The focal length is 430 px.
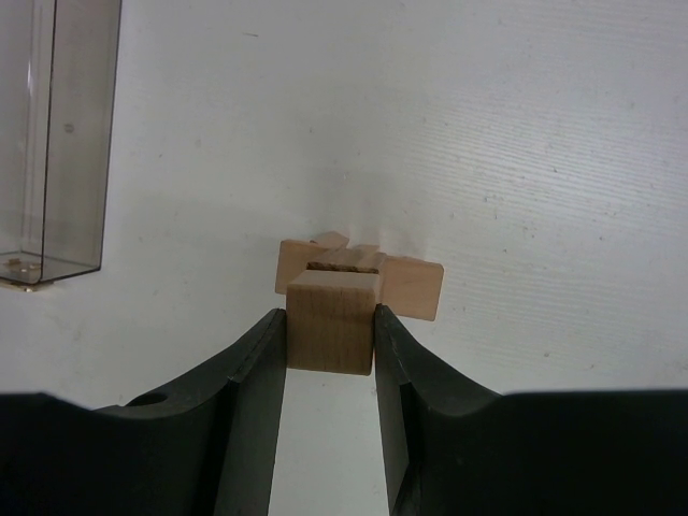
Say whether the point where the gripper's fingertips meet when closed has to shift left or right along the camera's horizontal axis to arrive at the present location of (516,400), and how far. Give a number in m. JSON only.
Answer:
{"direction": "right", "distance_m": 0.019}

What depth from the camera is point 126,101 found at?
327 mm

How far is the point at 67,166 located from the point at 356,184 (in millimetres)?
237

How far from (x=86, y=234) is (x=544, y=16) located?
37.9cm

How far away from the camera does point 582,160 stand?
28.7cm

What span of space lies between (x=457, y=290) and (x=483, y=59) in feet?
0.53

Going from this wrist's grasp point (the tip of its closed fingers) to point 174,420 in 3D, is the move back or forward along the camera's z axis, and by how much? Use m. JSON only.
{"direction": "back", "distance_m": 0.102}

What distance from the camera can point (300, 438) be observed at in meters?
0.34

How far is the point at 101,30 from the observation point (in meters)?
0.32

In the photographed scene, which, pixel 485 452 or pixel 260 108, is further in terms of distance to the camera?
pixel 260 108

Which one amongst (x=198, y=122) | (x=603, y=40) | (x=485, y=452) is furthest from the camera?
(x=198, y=122)

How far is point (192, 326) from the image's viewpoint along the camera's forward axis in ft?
1.13

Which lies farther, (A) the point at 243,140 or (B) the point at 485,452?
(A) the point at 243,140

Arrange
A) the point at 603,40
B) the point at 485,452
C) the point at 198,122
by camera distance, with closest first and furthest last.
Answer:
the point at 485,452
the point at 603,40
the point at 198,122

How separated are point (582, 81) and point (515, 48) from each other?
49 millimetres

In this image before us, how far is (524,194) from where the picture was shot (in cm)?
29.5

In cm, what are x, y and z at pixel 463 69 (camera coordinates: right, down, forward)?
(8.1, -13.2, 29.0)

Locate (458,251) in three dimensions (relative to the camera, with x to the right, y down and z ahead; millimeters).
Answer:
(81, -7, 307)

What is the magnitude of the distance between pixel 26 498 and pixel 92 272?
370mm

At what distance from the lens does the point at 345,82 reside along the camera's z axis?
0.30m

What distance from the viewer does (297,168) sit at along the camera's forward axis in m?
0.32

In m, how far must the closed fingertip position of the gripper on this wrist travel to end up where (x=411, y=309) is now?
0.09

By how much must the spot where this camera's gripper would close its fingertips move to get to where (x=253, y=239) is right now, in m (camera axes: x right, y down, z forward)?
(-0.066, -0.036, 0.178)

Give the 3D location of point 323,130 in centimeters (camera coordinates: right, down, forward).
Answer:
(-1.7, -9.5, 30.9)

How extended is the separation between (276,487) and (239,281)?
17.6 centimetres

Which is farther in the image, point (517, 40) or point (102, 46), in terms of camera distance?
point (102, 46)

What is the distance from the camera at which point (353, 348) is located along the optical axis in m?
0.14
